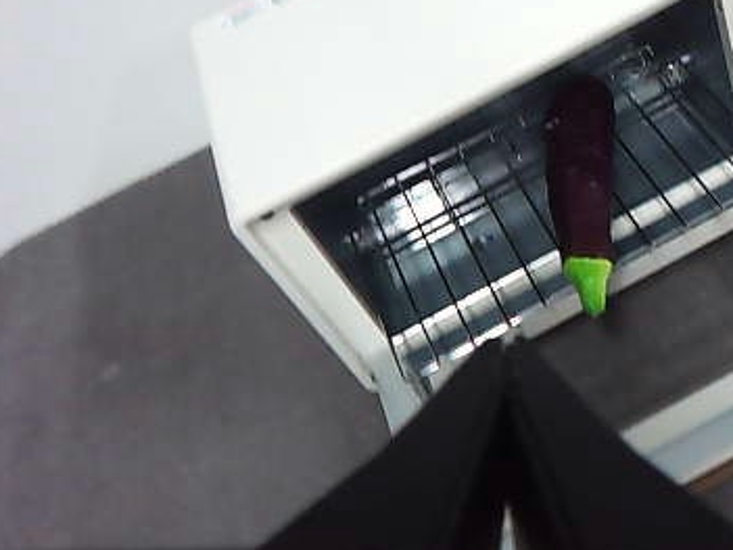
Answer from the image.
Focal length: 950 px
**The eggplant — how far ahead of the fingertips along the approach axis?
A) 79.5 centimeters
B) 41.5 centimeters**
B) 41.5 centimeters

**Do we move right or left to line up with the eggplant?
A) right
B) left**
A) right

